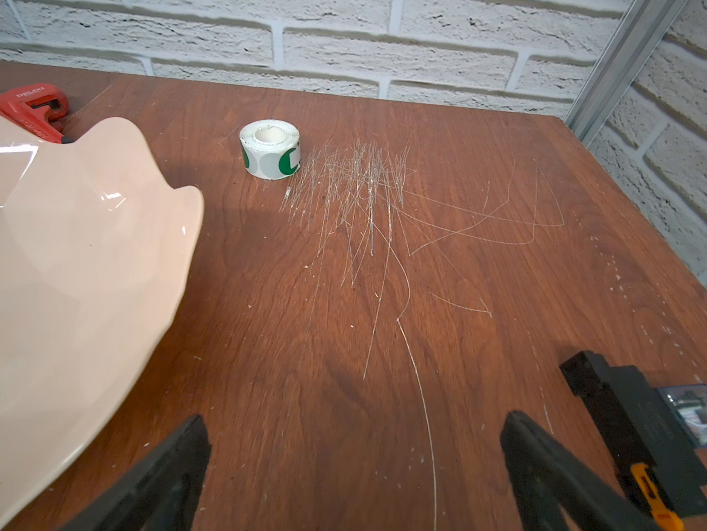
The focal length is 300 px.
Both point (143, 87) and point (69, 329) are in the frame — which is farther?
point (143, 87)

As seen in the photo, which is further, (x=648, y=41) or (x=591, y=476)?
(x=648, y=41)

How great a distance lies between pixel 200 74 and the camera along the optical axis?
15.76 inches

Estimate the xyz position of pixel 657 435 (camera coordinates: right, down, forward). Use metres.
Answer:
(0.153, 0.080, 0.149)

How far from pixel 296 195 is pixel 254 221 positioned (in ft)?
0.15

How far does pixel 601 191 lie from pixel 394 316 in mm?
288

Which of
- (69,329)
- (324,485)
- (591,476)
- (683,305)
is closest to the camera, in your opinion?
(591,476)

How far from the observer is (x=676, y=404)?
0.16m

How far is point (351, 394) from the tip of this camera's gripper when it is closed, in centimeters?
7.8

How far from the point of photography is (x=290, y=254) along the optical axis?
228 mm

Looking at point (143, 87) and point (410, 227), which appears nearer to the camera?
point (410, 227)

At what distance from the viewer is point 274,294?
20.5 cm

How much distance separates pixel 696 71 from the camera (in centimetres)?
29.0

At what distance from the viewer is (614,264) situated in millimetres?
253

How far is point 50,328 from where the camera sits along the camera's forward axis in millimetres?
172

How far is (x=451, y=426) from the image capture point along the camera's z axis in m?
0.17

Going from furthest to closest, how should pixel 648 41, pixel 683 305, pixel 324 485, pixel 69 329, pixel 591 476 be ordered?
pixel 648 41, pixel 683 305, pixel 69 329, pixel 324 485, pixel 591 476

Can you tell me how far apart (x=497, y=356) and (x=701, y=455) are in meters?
0.12

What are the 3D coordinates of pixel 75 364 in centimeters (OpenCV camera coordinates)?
(-14.4, 4.8, 15.7)

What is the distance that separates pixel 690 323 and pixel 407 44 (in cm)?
38.9

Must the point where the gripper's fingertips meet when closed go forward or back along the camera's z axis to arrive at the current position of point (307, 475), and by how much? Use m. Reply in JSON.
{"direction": "forward", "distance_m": 0.051}

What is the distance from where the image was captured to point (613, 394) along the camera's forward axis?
6.33 inches

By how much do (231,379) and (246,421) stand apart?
0.02m

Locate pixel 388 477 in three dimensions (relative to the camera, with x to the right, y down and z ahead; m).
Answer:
(0.018, 0.098, 0.149)

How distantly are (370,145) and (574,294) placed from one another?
235 millimetres

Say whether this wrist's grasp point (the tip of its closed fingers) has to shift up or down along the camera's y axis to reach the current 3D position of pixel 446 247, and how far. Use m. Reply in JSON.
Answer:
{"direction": "up", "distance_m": 0.063}

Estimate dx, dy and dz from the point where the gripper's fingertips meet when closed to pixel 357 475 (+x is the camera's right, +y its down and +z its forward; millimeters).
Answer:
(2, 48, 53)
